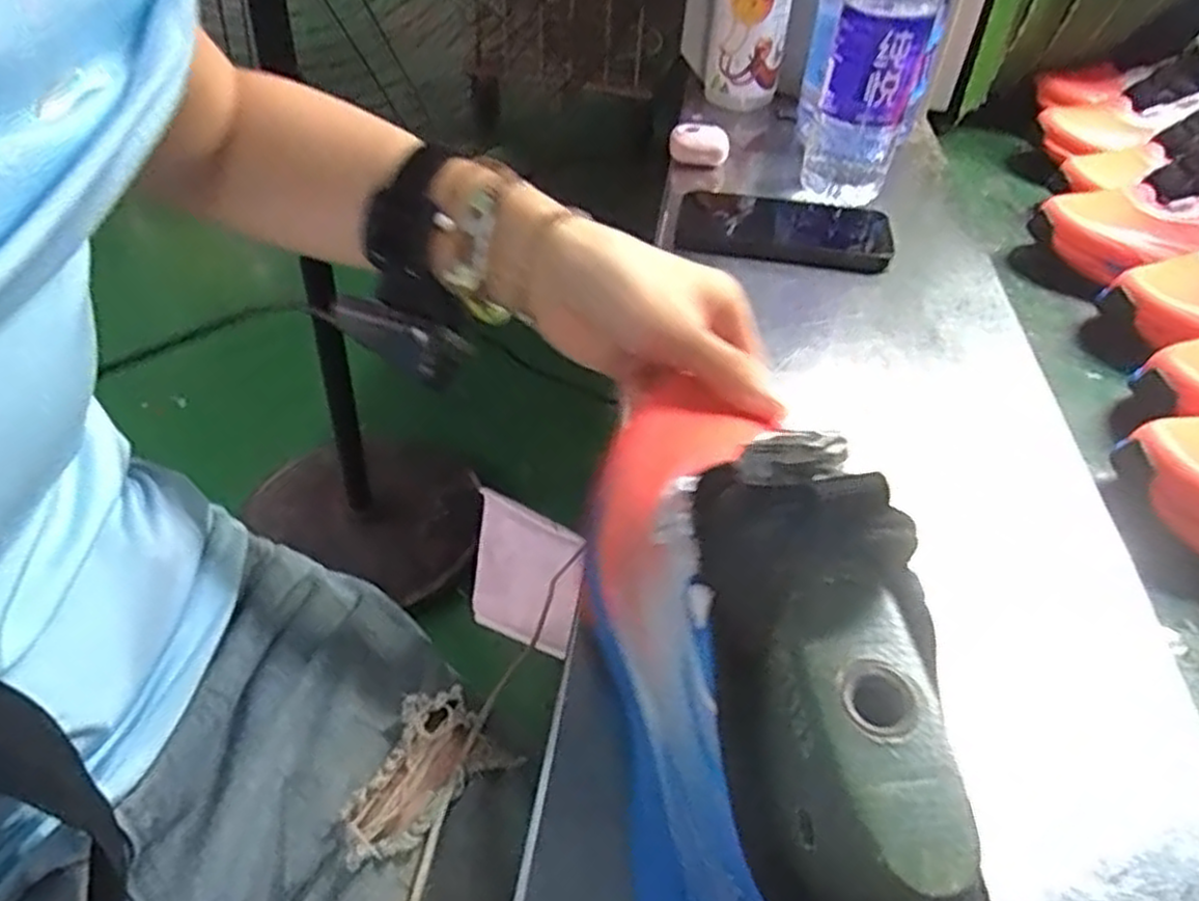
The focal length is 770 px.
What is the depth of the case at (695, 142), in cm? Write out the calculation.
Edge pixels: (668, 145), (730, 145)
True size ≈ 5.0 cm
Apparent size = 730 − 668 = 62 px
Depth = focal length × true size ÷ apparent size = 770 × 5.0 ÷ 62 = 62.1 cm
